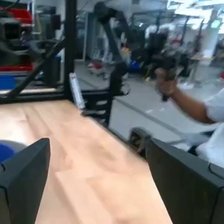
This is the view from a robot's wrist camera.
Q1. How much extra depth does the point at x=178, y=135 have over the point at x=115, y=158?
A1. Approx. 7.0 ft

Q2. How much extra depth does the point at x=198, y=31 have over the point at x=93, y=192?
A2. Approx. 14.0 ft

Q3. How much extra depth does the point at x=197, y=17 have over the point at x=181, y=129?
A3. Approx. 5.7 ft

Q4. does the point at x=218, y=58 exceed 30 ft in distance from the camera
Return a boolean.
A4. False

